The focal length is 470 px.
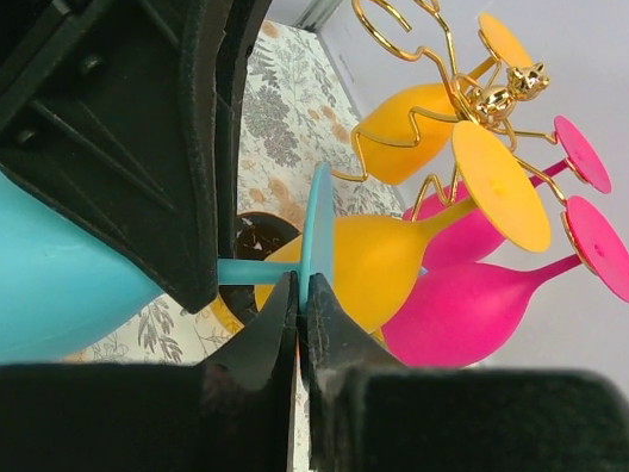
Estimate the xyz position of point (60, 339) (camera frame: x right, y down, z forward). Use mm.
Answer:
(-79, 32, 143)

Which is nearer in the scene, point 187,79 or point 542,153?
point 187,79

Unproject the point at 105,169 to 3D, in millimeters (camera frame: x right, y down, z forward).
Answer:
(-62, -19, 135)

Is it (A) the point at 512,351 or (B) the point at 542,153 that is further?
(A) the point at 512,351

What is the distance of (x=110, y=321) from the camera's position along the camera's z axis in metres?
0.15

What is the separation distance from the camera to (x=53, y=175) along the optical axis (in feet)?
0.45

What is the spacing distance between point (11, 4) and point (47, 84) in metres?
0.02

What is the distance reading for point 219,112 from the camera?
144 mm

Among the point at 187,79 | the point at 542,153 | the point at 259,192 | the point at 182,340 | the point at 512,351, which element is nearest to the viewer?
the point at 187,79

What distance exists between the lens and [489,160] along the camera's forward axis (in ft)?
0.79

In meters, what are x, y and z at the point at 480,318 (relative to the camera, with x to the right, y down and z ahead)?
(0.118, 0.059, 0.335)

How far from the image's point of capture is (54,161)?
0.14 metres

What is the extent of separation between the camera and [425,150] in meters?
0.46

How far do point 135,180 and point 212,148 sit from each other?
24 millimetres

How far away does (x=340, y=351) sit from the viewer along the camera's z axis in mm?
85

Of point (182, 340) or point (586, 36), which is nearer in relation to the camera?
point (182, 340)

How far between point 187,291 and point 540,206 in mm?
192

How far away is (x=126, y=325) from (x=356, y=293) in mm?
230

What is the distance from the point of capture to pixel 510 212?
22.3 cm

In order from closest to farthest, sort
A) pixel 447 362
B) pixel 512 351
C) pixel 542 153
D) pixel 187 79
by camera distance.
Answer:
1. pixel 187 79
2. pixel 447 362
3. pixel 542 153
4. pixel 512 351

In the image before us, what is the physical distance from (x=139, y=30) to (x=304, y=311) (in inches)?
3.21

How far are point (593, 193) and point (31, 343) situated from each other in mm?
629

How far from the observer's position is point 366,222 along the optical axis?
0.28 metres
